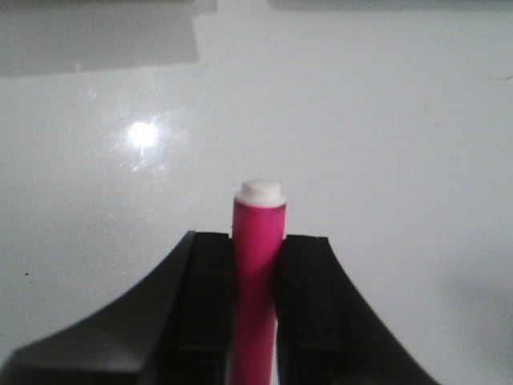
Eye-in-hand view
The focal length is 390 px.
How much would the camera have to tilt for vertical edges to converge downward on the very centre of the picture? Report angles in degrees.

~20 degrees

